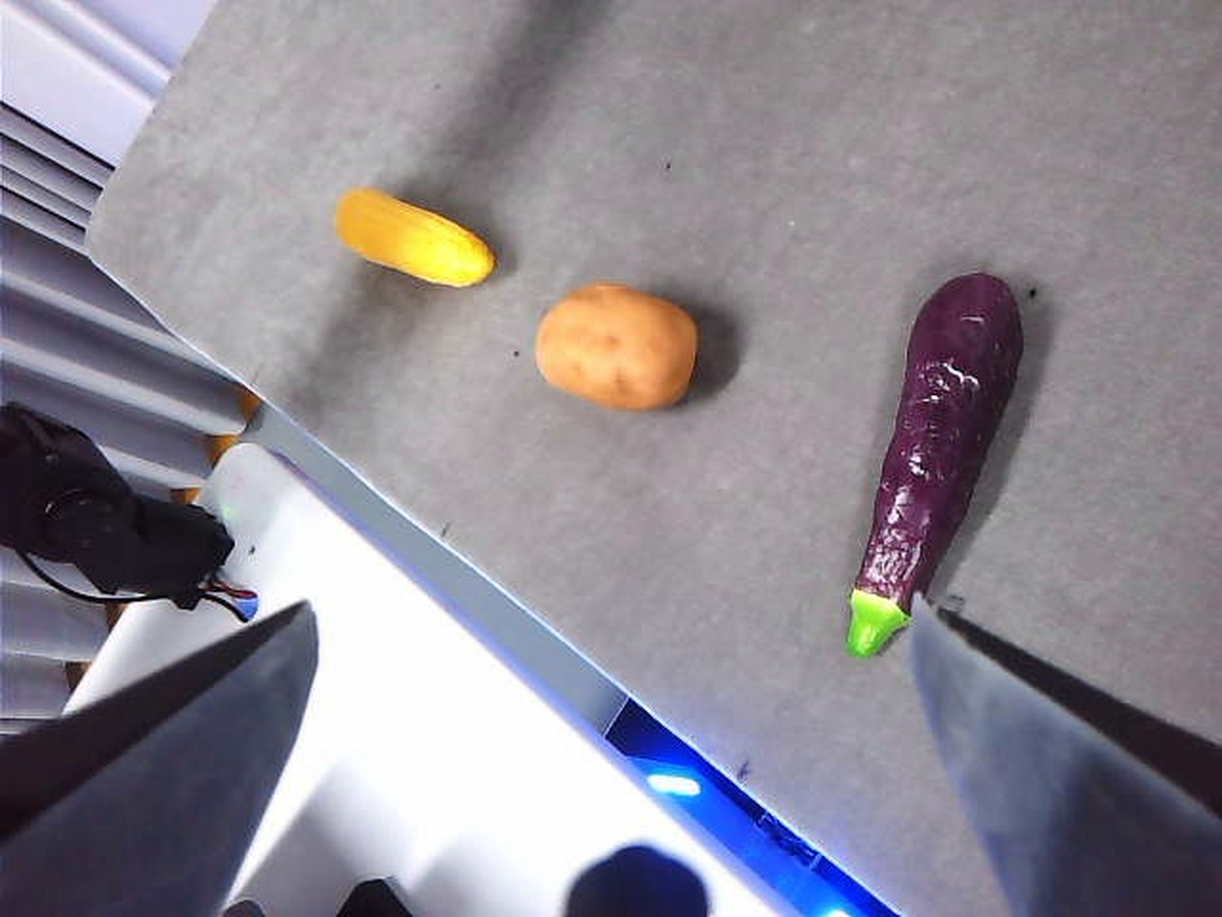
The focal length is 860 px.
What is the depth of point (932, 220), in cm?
41.6
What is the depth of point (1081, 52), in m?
0.40
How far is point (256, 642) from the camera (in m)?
0.11
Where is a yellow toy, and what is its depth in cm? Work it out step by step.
Position in the image: (413, 237)
Edge pixels: (401, 272), (426, 211)
Size in pixels = sqrt((426 - 401)^2 + (272 - 211)^2) = 66 px
True size: about 4.2 cm
Depth = focal length * true size / size in pixels = 860 * 4.2 / 66 = 54.7 cm
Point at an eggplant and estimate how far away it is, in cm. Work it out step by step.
Position in the image: (940, 449)
Edge pixels: (886, 456), (978, 479)
Size in pixels = sqrt((978 - 886)^2 + (479 - 456)^2) = 95 px
True size: about 3.8 cm
Depth = focal length * true size / size in pixels = 860 * 3.8 / 95 = 34.4 cm
